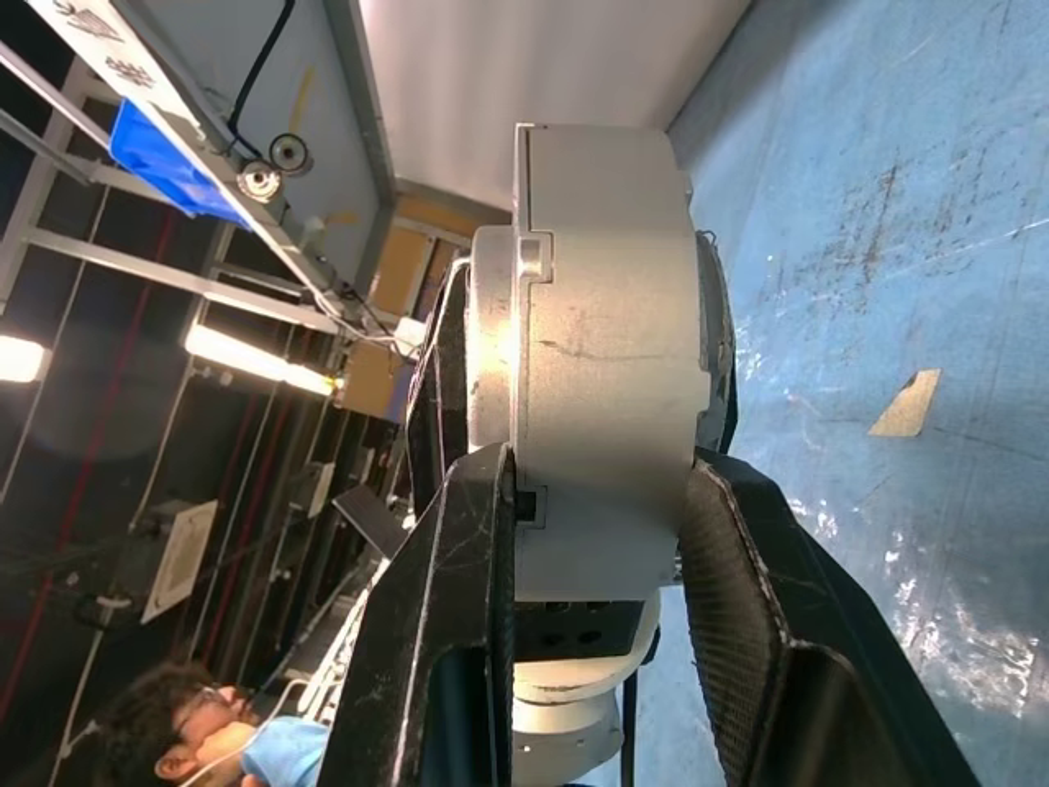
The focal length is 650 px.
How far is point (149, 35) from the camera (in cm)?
36.1
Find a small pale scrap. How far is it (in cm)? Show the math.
Pixel: (902, 418)
Opposite edges: (889, 437), (940, 372)
Apparent span = √((940 − 889)² + (437 − 372)²) = 83 px
Actual span ≈ 2.7 cm
Depth = focal length × actual span / apparent span = 650 × 2.7 / 83 = 21.1 cm
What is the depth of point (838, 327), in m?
0.28
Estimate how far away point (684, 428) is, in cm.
8.9
